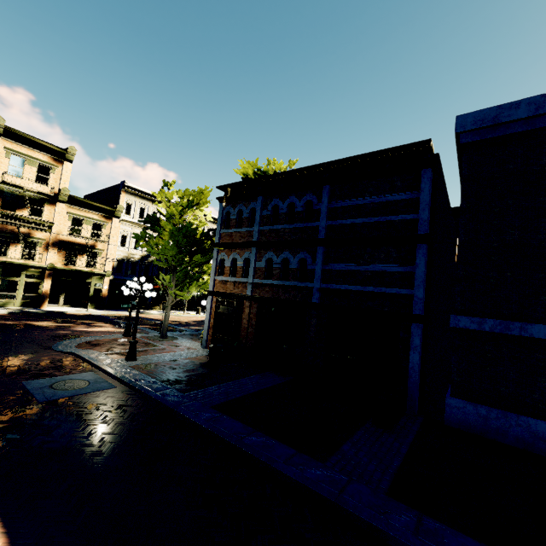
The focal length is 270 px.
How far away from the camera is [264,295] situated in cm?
1386

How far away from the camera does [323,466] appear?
230 inches

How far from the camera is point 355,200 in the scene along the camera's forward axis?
1162cm

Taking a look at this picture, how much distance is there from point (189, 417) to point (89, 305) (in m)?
26.7

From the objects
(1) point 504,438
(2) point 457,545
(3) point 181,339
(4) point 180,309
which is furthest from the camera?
(4) point 180,309

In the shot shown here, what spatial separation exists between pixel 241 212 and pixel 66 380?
11.0 m

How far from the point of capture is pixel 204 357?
46.1ft

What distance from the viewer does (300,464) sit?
19.1ft

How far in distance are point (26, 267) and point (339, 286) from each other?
27.6m

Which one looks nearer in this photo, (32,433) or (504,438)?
(32,433)

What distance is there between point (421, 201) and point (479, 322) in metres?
4.53

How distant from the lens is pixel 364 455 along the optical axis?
6445mm

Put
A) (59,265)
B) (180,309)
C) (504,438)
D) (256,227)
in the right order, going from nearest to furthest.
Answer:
(504,438) < (256,227) < (59,265) < (180,309)

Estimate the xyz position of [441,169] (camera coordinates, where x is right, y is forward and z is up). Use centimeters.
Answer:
(681, 1104, 419)

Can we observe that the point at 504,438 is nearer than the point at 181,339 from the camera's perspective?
Yes

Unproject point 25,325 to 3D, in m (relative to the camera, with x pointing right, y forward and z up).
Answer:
(-16.06, 17.69, -3.40)

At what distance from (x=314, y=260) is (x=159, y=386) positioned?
790 centimetres

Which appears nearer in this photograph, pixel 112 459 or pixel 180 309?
pixel 112 459

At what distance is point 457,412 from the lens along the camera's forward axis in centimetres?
864

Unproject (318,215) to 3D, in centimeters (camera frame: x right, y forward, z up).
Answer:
(211, 1261, 266)

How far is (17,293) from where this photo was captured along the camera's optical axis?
938 inches

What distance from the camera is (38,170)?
81.4 ft

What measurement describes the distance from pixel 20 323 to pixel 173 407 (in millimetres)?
17223
